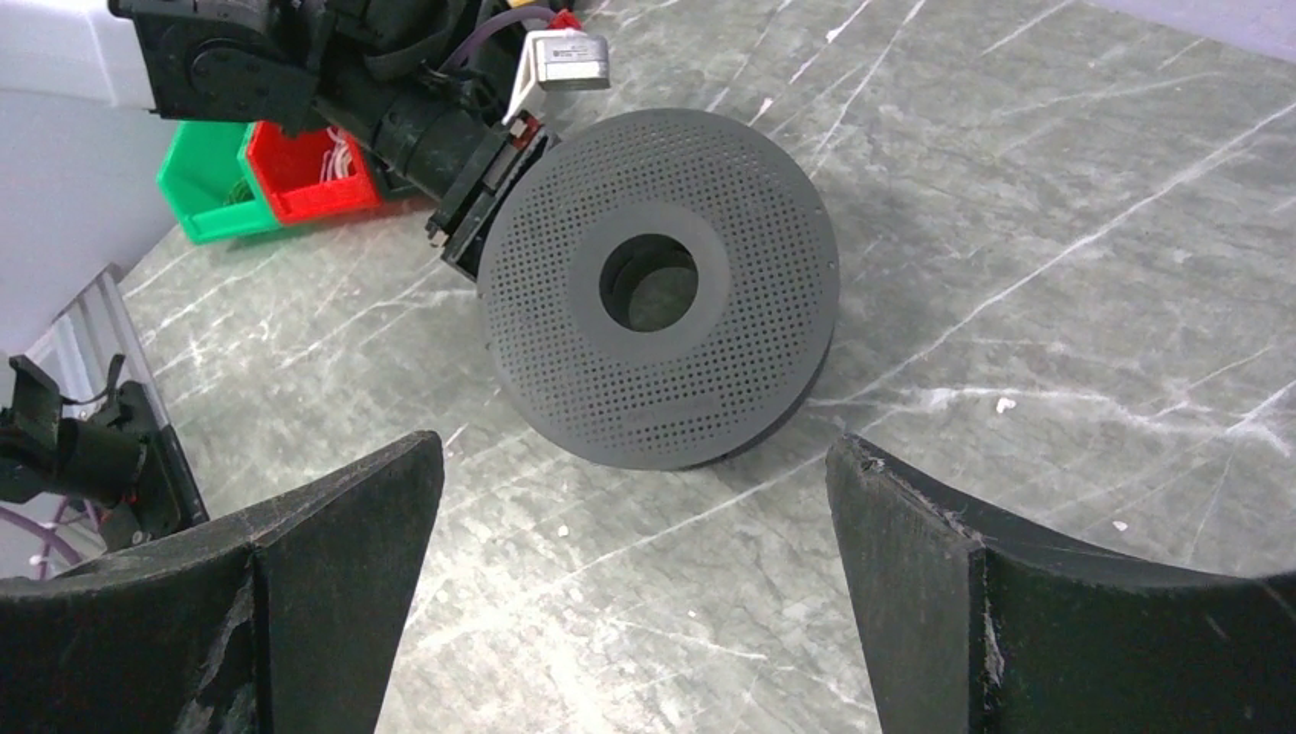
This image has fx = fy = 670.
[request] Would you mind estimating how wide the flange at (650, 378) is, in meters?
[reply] 0.194
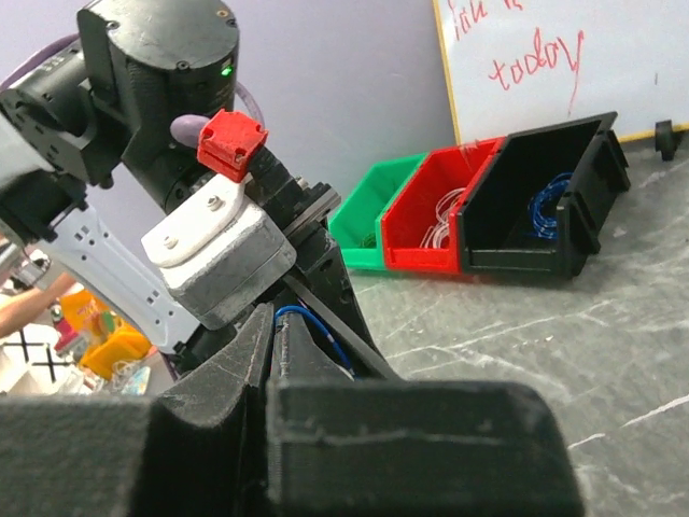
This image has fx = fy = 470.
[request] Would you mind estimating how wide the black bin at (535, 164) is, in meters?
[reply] 0.177
